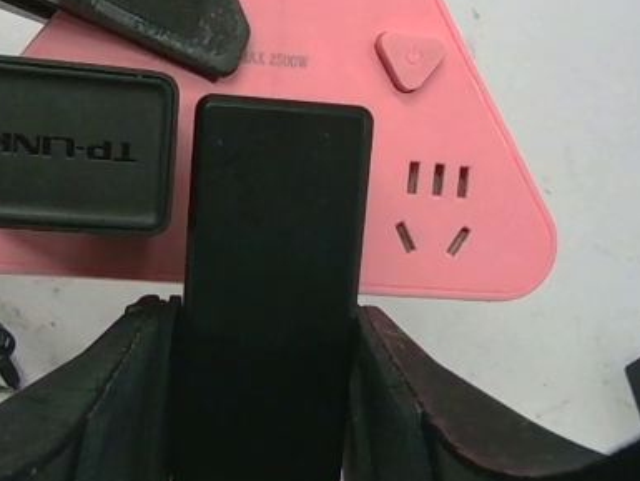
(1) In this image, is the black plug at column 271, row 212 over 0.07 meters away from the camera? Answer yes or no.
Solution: yes
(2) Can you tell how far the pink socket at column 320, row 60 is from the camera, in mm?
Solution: 164 millimeters
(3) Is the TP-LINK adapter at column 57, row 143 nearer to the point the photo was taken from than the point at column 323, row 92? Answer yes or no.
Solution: yes
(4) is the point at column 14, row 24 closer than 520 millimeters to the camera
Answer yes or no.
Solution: yes
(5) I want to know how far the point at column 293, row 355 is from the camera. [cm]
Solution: 12.4 centimeters
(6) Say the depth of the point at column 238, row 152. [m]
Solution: 0.118 meters
